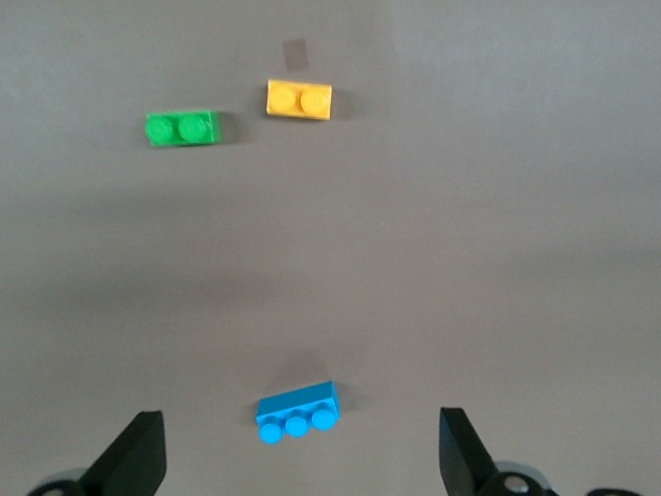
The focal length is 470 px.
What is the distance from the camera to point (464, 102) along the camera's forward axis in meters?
0.491

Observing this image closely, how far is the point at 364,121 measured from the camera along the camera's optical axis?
1.625 feet

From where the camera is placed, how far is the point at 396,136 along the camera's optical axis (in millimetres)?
500

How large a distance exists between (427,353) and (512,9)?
0.392m

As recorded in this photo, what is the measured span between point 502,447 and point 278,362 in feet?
1.031

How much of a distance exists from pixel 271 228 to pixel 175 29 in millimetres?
227

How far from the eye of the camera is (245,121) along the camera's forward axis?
0.493 meters

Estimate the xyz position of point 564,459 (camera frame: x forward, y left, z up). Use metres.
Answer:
(0.613, -0.310, -0.280)

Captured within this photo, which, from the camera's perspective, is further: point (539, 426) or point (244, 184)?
point (539, 426)

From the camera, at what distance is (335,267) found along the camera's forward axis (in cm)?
53.6

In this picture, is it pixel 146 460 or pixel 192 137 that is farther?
pixel 192 137

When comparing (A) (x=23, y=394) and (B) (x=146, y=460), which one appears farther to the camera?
(A) (x=23, y=394)

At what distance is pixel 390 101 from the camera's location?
0.490 m

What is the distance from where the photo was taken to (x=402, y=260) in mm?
536

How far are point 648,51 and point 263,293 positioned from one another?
0.492 m

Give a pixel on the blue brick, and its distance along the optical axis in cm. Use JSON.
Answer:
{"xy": [296, 410], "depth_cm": 54.2}

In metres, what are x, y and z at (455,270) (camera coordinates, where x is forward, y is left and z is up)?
(0.540, -0.145, -0.026)

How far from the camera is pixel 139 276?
0.535 m
